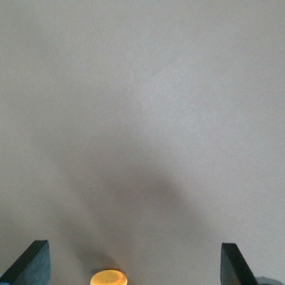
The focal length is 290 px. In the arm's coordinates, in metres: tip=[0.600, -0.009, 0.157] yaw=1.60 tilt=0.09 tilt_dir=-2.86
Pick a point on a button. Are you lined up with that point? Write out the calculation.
Button: pixel (109, 282)
Spot straight below the gripper: (149, 194)
Error right in the image ≈ -0.042 m
Error up in the image ≈ -0.087 m
Image right, in the arm's axes = (cos(yaw), sin(yaw)) = (cos(1.60), sin(1.60)) = (-0.029, 1.000)
Image up, in the arm's axes = (-sin(yaw), cos(yaw)) = (-1.000, -0.029)
Move = error right × image right + error up × image up = -0.042 × (-0.029, 1.000) + (-0.087) × (-1.000, -0.029) = (0.088, -0.039) m
New position = tip + move = (0.600, -0.009) + (0.088, -0.039) = (0.688, -0.048) m
Length of the move = √(0.088² + (-0.039)²) = 0.096 m
Lined up (within 0.02 m)? 0.096 ≥ 0.02, so no
